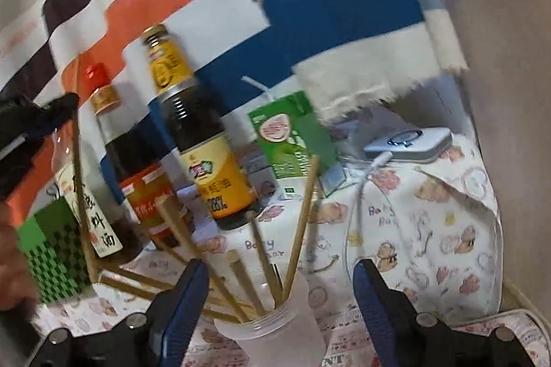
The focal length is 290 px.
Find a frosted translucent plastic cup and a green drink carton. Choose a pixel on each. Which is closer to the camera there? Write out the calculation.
Frosted translucent plastic cup: pixel (284, 343), depth ≈ 23.1 cm
Green drink carton: pixel (289, 132), depth ≈ 27.5 cm
Depths: 23.1 < 27.5
Closer: frosted translucent plastic cup
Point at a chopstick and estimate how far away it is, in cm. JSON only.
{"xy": [313, 159], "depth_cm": 26.8}
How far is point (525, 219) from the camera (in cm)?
18.8
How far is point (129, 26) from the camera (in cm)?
26.4
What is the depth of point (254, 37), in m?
0.288
